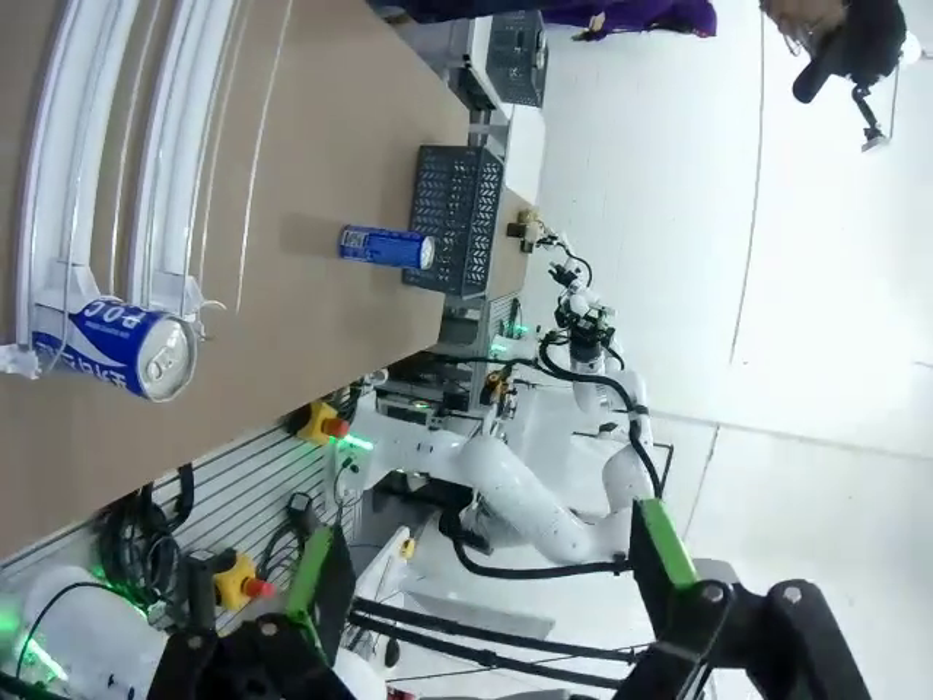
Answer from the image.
farther item, the table can vs the dispenser = table can
the table can at [385, 245] to the dispenser at [82, 146] straight line (inches) = 18.9
width across the table can (inches) = 2.1
the table can max extent (inches) = 5.6
